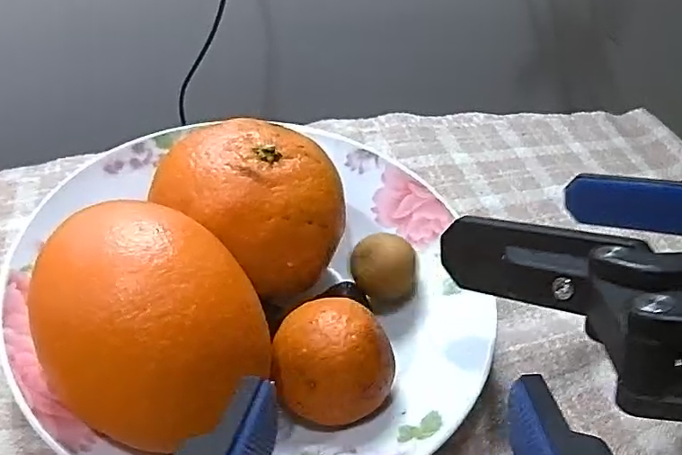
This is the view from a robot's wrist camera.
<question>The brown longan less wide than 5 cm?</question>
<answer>Yes.</answer>
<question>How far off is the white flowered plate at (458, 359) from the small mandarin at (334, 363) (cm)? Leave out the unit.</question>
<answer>5</answer>
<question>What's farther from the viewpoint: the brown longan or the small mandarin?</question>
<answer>brown longan</answer>
